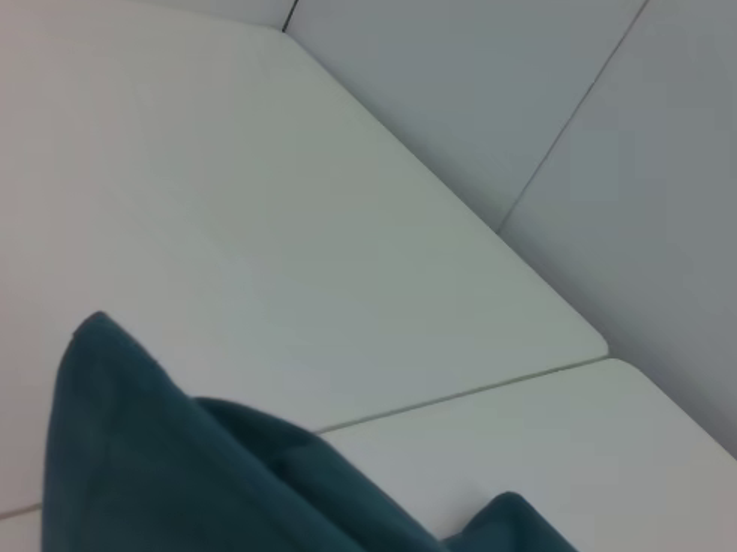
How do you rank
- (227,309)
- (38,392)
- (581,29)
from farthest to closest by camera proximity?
(581,29) > (227,309) > (38,392)

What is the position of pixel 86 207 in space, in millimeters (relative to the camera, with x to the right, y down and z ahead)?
(-200, -49, 651)

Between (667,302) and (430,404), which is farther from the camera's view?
(667,302)

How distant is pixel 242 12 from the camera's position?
1.10 m

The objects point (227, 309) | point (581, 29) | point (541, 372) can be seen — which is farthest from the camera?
point (581, 29)

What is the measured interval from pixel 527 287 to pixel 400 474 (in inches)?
14.34

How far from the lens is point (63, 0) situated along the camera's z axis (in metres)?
0.92

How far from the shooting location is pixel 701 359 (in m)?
0.85

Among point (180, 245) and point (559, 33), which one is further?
point (559, 33)

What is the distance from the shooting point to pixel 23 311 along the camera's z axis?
538mm

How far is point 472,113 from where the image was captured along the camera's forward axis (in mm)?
996

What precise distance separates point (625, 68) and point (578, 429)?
36.5 centimetres

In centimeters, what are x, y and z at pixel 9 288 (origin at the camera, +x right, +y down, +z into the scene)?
(-21.3, 0.7, 54.8)

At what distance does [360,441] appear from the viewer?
587 mm

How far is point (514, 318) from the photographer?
830 mm

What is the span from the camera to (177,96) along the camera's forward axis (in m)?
0.87

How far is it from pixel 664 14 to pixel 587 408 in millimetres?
376

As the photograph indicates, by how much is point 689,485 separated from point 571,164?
341 mm

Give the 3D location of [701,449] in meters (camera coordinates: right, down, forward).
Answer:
(0.286, 0.149, 0.794)

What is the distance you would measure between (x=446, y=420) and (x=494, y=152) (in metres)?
0.41

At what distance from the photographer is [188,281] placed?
63.9 cm

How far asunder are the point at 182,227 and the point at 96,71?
0.766ft

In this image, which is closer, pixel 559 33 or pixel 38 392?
pixel 38 392
